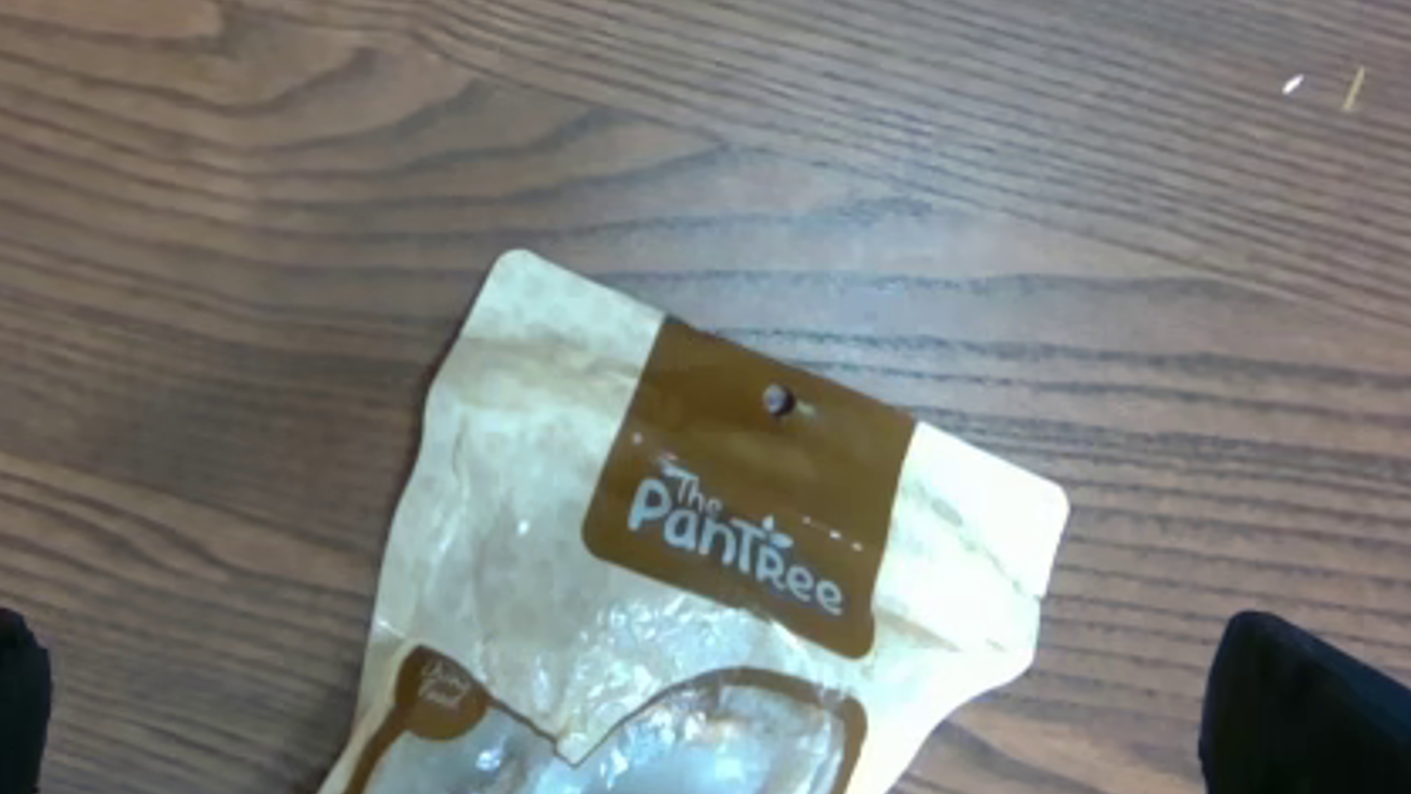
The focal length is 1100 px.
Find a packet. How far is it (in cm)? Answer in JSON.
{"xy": [717, 569], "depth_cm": 26.7}
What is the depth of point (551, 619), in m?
0.274
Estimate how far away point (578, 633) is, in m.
0.271
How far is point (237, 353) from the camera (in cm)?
27.8
